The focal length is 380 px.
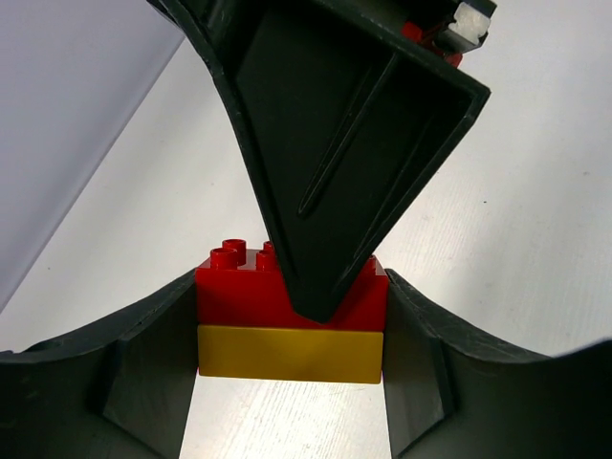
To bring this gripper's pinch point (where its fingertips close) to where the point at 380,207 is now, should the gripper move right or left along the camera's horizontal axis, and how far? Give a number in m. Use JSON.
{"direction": "right", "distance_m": 0.027}

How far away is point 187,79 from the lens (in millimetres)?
588

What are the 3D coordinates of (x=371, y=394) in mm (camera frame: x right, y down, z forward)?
(60, 138, 322)

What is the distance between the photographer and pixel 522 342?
0.302 m

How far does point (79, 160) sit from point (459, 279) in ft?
1.857

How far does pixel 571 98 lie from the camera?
376 millimetres

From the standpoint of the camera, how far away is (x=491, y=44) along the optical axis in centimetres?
43.4

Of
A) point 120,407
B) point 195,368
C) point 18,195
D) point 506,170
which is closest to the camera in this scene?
point 120,407

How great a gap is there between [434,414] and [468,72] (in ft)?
1.474

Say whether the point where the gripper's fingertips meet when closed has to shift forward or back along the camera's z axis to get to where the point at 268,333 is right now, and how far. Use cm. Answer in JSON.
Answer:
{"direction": "back", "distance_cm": 1.8}

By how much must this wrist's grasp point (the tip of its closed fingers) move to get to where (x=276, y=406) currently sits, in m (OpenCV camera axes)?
(-0.018, 0.141, 0.193)

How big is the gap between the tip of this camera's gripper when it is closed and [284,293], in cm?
2.1

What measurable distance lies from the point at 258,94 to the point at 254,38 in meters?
0.013

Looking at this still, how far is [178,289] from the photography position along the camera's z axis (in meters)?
0.118

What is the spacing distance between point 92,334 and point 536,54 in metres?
0.502

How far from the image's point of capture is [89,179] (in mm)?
577

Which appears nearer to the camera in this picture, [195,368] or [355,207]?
[355,207]

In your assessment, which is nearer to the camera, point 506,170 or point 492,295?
point 492,295

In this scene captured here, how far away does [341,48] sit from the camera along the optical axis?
8.9 cm

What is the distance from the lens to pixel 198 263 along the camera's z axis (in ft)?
1.430

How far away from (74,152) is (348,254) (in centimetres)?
59.8

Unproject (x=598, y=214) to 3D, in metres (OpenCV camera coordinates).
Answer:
(0.260, -0.018, 0.324)

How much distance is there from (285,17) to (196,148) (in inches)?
18.03

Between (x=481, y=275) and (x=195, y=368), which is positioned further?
(x=481, y=275)

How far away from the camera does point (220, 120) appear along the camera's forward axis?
0.525m

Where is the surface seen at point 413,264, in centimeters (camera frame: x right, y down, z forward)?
(10.7, 2.8, 35.7)

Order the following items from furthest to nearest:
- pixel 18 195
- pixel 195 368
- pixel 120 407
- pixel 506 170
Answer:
pixel 18 195 > pixel 506 170 > pixel 195 368 > pixel 120 407
